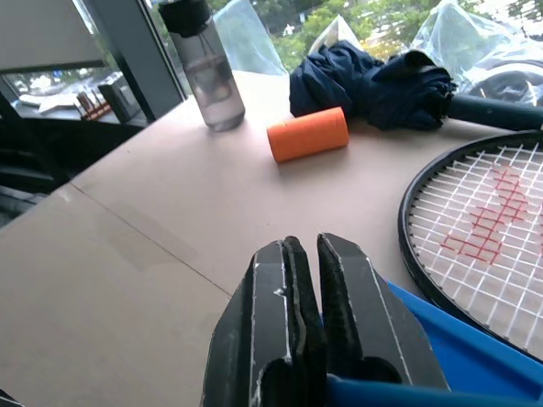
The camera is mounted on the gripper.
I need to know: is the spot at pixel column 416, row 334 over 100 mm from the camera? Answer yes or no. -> No
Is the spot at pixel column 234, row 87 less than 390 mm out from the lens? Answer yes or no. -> No
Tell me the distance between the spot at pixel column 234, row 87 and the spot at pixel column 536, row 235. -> Around 472 mm
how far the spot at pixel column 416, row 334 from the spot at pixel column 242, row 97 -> Around 647 mm
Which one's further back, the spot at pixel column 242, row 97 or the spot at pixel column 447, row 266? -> The spot at pixel column 242, row 97
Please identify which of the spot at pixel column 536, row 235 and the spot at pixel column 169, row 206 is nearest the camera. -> The spot at pixel column 536, row 235
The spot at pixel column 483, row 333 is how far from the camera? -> Around 229 mm
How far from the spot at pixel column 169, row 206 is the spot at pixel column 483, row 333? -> Around 387 mm
